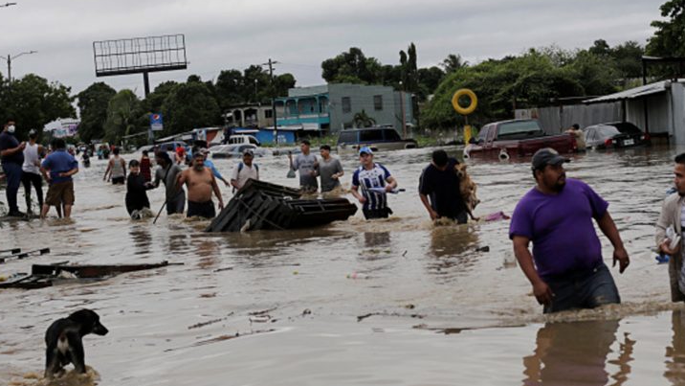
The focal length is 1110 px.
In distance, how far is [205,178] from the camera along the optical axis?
65.2 feet

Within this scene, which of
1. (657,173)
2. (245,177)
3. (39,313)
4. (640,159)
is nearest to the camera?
(39,313)

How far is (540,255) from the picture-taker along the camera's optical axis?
794 centimetres

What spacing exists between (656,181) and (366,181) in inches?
359

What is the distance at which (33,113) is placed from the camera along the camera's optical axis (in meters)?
78.7

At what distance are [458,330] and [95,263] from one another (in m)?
7.52

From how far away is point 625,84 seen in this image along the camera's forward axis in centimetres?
7539

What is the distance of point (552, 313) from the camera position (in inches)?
320

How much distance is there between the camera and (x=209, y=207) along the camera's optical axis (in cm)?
2052

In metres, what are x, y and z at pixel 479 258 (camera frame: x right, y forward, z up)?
(1.65, 13.27, -0.78)

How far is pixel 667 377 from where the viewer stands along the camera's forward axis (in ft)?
20.3

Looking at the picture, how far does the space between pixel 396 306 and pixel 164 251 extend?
7.52m

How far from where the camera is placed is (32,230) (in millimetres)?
22132

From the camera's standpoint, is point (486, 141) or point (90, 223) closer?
point (90, 223)

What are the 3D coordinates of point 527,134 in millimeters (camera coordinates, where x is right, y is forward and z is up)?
(6254, 37347, 1972)

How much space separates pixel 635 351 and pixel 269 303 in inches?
174

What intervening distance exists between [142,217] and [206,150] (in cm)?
349

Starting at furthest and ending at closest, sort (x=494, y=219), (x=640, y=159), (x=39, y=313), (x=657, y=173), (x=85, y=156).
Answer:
(x=85, y=156)
(x=640, y=159)
(x=657, y=173)
(x=494, y=219)
(x=39, y=313)

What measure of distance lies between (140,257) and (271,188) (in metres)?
3.65

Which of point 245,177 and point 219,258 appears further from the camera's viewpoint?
point 245,177

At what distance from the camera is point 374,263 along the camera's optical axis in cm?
1341

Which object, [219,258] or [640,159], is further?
[640,159]

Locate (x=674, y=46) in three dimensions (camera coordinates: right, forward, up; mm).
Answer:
(17724, 58883, 7805)
